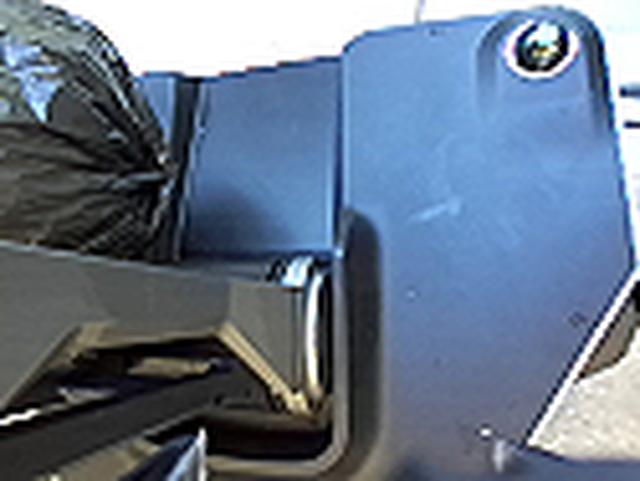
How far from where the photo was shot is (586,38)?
0.409 metres

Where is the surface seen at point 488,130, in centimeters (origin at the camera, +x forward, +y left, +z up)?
(42.1, -14.8, 9.7)

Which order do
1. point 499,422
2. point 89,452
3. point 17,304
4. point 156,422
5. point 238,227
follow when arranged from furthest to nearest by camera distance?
point 238,227 → point 499,422 → point 156,422 → point 89,452 → point 17,304

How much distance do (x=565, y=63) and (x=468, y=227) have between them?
0.162 m

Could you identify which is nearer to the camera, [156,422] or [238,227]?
[156,422]

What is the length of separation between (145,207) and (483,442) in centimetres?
32.1

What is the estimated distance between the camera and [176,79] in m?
0.597

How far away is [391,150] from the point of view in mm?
442

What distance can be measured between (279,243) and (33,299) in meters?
0.379

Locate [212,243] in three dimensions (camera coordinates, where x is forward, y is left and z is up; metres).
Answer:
(0.538, 0.127, -0.003)

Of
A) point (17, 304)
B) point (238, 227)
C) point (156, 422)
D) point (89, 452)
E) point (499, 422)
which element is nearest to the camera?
point (17, 304)

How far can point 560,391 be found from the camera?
14.28 inches

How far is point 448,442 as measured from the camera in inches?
14.67

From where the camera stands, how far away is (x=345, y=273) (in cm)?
41.6

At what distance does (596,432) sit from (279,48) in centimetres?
74.3

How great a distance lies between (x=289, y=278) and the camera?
13.77 inches

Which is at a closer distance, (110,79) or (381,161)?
(110,79)

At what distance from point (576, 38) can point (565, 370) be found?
0.278m

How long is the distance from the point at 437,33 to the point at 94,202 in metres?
0.351

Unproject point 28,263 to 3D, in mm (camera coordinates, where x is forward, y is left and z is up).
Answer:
(128, 85, -7)

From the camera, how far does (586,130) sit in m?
0.399

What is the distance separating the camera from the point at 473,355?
0.384 metres
